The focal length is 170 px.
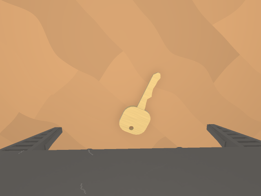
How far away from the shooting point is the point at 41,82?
13.2cm

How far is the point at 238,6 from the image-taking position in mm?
121

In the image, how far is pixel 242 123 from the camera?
15.4 centimetres

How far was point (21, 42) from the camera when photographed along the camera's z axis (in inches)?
4.79

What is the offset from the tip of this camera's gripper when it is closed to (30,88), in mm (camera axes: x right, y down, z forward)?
(-81, -29, 14)

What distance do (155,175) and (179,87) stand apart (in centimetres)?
10.3

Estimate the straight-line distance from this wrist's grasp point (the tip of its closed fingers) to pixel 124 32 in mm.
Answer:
69

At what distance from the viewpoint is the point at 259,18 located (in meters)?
0.125

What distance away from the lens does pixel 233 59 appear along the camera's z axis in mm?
134

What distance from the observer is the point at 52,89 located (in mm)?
134

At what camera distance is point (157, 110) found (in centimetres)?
14.5

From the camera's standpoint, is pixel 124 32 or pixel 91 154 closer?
pixel 91 154

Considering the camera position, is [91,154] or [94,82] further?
[94,82]

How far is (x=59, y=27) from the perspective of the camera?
119 mm

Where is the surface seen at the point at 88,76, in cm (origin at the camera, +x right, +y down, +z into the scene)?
(-3.2, -1.7, 13.2)

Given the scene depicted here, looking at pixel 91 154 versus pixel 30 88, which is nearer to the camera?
pixel 91 154

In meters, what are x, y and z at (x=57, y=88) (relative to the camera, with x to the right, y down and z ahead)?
(-0.058, -0.008, 0.134)

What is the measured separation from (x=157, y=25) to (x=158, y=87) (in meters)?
0.046

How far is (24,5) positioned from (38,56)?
0.111 feet

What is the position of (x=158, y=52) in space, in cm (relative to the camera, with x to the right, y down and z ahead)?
(2.2, -3.5, 12.9)

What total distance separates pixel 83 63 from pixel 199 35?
89 mm

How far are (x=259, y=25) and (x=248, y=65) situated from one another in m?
0.030

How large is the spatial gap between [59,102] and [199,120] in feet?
0.399

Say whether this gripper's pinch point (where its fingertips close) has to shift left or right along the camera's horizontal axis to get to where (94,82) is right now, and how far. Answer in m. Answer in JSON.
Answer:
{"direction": "left", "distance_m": 0.031}
